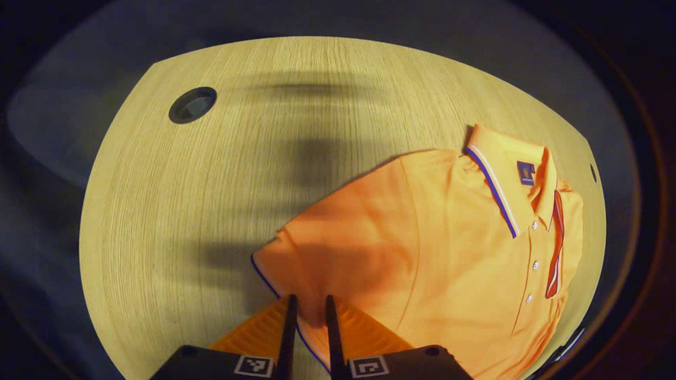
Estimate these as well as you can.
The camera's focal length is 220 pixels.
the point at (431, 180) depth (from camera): 6.4 in
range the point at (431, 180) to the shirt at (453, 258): 2.8 in
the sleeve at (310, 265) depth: 5.5 in
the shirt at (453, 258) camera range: 5.8 in
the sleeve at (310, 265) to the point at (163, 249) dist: 4.7 in
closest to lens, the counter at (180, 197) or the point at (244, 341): the point at (244, 341)
